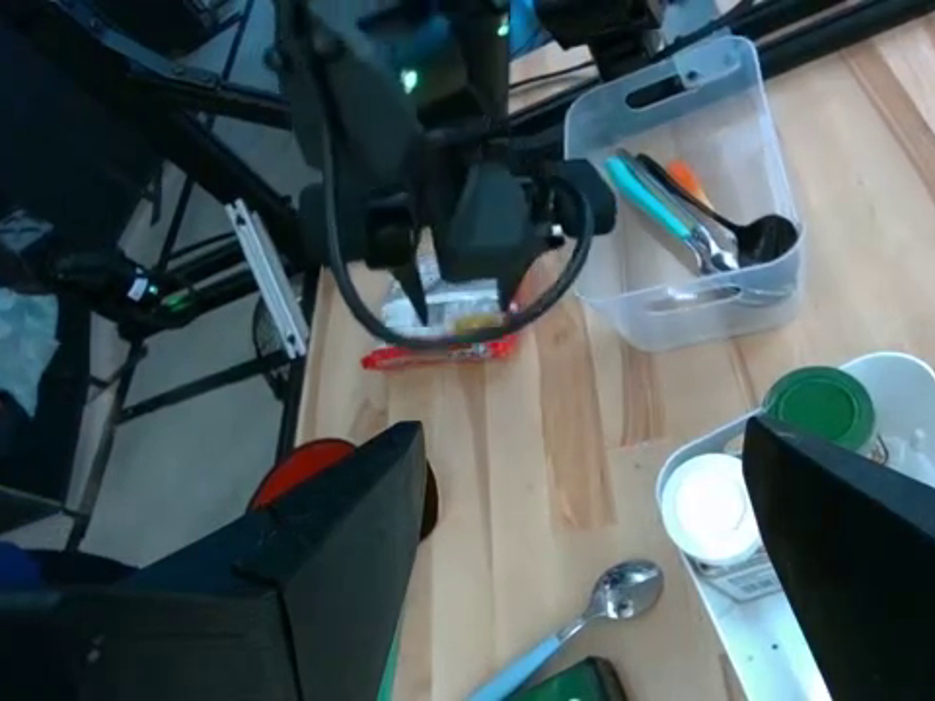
How far does the hand need to go straight ahead to be even with the white-lidded jar @ (708, 507)?
0.125 meters
Which one's closer to my fingers, the white tray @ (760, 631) or the green-lidded jar @ (821, 402)?
the green-lidded jar
Side of the white-lidded jar @ (708, 507) with respect to the end effector: left or right?
right
